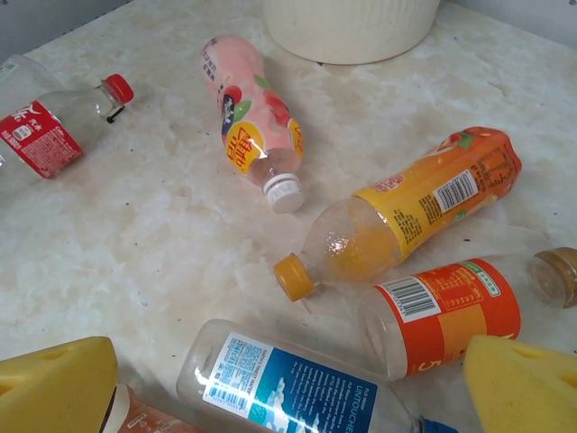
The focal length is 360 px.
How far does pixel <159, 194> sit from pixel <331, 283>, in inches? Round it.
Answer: About 8 in apart.
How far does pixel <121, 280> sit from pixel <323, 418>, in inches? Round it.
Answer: About 8 in apart.
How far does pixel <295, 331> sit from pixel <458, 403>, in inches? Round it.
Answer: About 5 in apart.
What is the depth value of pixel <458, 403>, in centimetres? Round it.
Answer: It's 23 cm away.
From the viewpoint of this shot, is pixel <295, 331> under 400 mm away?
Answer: Yes.
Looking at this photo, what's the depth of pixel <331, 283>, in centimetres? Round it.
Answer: Its depth is about 25 cm.
